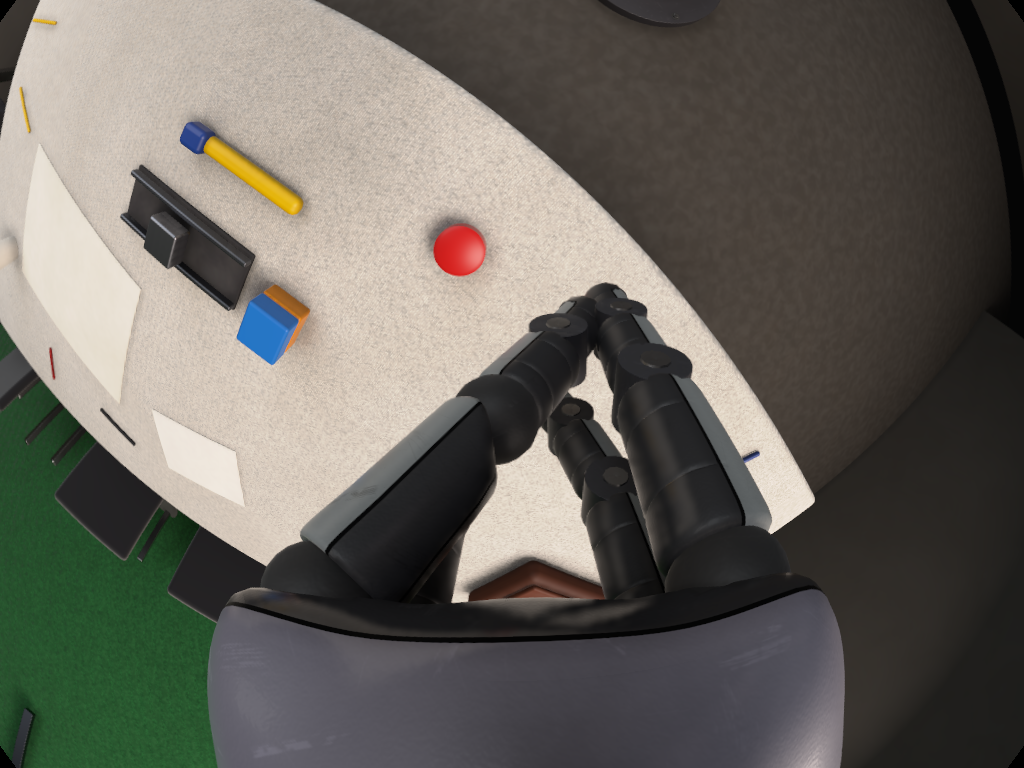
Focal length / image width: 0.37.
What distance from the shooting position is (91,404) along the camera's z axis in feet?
1.614

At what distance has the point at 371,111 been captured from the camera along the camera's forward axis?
28.8 cm

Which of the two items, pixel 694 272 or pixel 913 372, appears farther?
pixel 913 372

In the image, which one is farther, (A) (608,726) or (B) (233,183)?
(B) (233,183)

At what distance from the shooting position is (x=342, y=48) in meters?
0.245

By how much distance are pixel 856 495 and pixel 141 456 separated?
10.645 feet

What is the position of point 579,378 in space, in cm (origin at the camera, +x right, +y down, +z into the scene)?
(1.9, -0.2, 10.3)

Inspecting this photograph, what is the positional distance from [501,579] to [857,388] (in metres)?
2.025

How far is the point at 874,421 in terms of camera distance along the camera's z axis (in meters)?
1.550

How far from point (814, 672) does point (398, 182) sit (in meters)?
0.413

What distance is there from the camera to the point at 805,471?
68.43 inches

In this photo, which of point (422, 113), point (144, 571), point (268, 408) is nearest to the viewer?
point (422, 113)

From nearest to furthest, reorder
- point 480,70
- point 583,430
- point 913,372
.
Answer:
point 583,430 → point 480,70 → point 913,372

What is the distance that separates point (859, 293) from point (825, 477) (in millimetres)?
1287

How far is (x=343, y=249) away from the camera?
0.367m

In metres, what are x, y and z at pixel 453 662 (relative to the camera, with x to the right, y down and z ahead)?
(-0.005, 0.024, 0.026)

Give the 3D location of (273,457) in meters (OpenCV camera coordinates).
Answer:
(-0.403, 0.124, 0.543)

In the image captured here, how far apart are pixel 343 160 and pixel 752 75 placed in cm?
129.5

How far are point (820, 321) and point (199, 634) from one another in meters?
3.274

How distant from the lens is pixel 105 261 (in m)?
0.328

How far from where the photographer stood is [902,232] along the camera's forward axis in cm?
95.1

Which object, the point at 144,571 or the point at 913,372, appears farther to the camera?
the point at 913,372

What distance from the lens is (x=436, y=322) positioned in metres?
0.418
